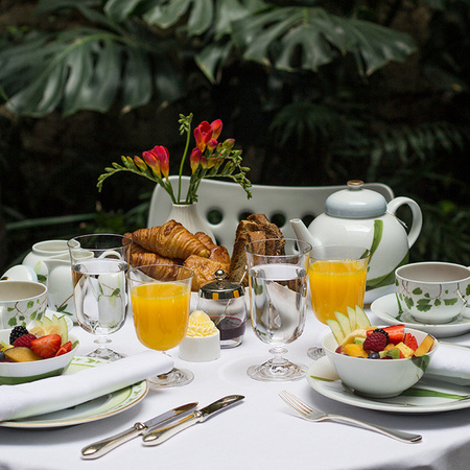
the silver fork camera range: 109.8 centimetres
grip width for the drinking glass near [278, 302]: 6.7 centimetres
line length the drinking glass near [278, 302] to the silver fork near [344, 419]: 17.6 centimetres
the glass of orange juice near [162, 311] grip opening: 6.5 centimetres
